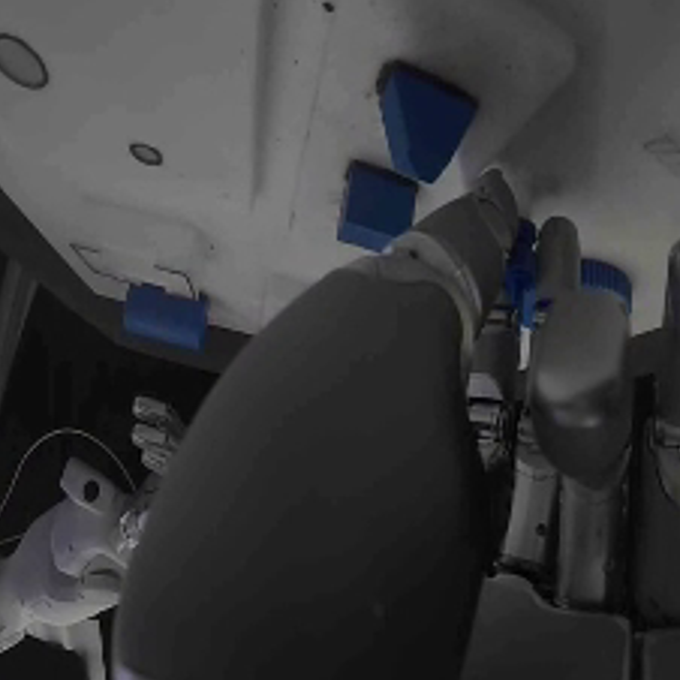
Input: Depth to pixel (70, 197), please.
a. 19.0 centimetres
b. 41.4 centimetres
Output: a
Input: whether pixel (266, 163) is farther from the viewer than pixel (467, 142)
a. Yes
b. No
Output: a
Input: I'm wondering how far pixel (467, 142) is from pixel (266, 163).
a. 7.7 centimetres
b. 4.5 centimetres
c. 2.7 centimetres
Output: a
